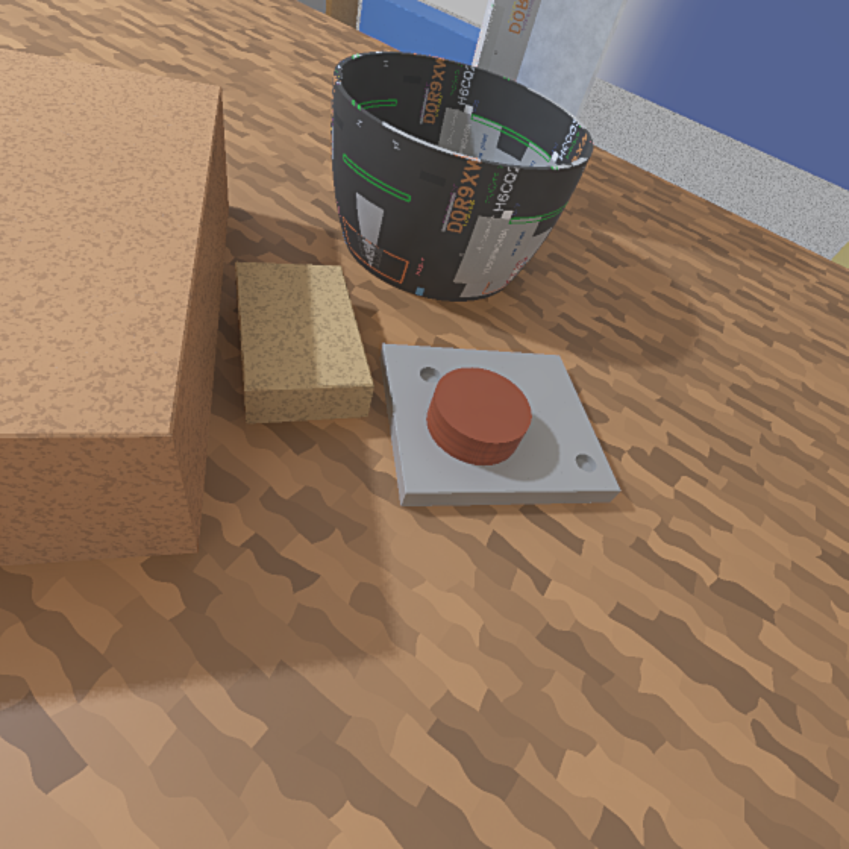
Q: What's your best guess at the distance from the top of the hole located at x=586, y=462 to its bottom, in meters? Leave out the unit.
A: 0.004
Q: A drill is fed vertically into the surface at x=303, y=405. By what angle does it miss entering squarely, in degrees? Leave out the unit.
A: 90
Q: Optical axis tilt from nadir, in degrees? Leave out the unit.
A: 42
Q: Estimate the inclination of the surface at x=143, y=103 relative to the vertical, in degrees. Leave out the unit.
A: 90
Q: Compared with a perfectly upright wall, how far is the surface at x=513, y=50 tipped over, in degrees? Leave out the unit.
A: 0
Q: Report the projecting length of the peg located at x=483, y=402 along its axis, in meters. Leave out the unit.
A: 0.016
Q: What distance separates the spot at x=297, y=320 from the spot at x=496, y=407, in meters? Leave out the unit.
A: 0.101
